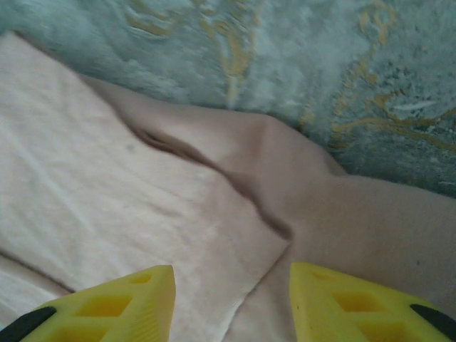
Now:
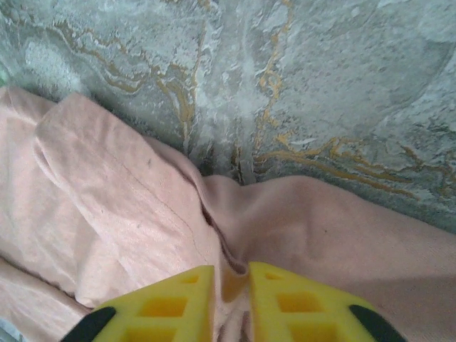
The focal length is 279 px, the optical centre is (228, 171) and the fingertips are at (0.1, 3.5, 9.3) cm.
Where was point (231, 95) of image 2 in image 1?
[310, 39]
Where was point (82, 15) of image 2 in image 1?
out of view
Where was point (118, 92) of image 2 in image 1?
[142, 35]
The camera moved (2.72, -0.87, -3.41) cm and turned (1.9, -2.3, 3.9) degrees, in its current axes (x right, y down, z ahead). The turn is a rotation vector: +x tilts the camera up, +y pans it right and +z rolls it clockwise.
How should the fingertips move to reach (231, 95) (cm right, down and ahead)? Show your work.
In image 1: (310, 39)
Lens distortion: small
Corrected for the turn = (310, 39) rotated by (-1.9, 2.3, -3.9) degrees = (312, 43)
Shift in x = 312 - 231 = 81 px
Pixels from centre = 312 - 228 = 84 px
Depth = (focal length × move right - pixels from centre × move ahead) / shift = (279 × 2.72 - 84 × (-3.41)) / 81 = (758.88 - (-286.44)) / 81 = 1045.32 / 81 = 12.9 cm
Right of the camera = (x - centre x) × depth / focal length = (231 - 228) × 12.9 / 279 = 0.1 cm
Down from the camera = (y - centre y) × depth / focal length = (95 - 171) × 12.9 / 279 = -3.5 cm
From the fingertips = (right, down, depth) - fingertips = (0.1, -3.5, 12.9) - (0.1, 3.5, 9.3) = (0.0, -7.0, 3.6) cm
Is that point where the fingertips would close? no
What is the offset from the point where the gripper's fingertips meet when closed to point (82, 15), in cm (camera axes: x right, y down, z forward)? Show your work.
In image 1: out of view, so can't triangulate
Estimated depth ≈ 16.5 cm
Right of the camera ≈ -8.8 cm
Down from the camera ≈ -9.4 cm
From the fingertips = (right, down, depth) - fingertips = (-8.8, -9.4, 16.5) - (0.1, 3.5, 9.3) = (-8.9, -12.9, 7.2) cm
Is that point where the fingertips would close? no
